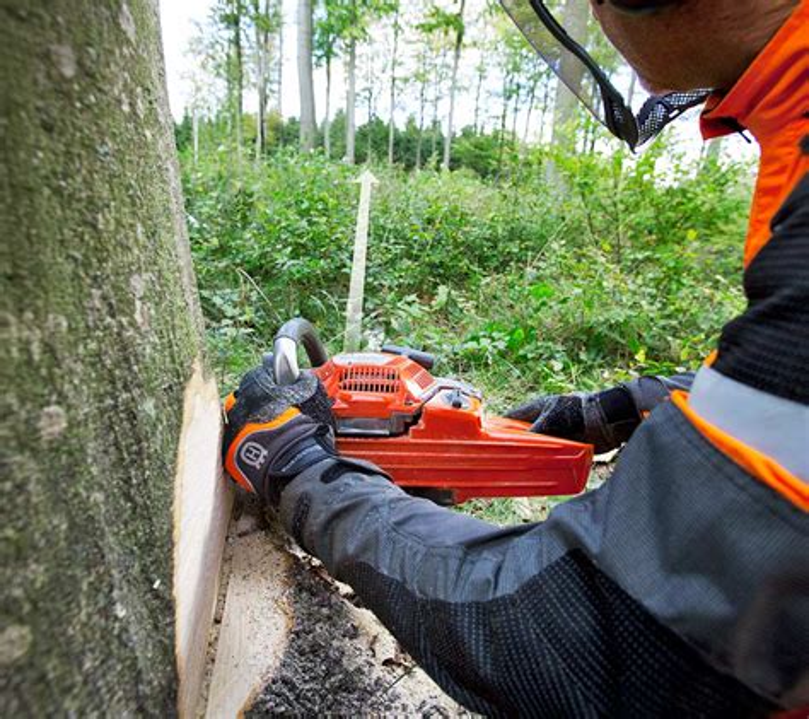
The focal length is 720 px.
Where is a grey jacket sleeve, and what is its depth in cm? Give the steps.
Position in the image: (536, 591)
Edge pixels: (285, 525), (772, 704)
Size in pixels = √((772 - 285)² + (704 - 525)²) = 519 px
True size ≈ 45.0 cm
Depth = focal length × true size / size in pixels = 720 × 45.0 / 519 = 62.4 cm
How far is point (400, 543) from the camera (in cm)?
72.7
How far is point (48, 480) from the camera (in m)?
0.492
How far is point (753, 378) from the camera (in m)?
0.547
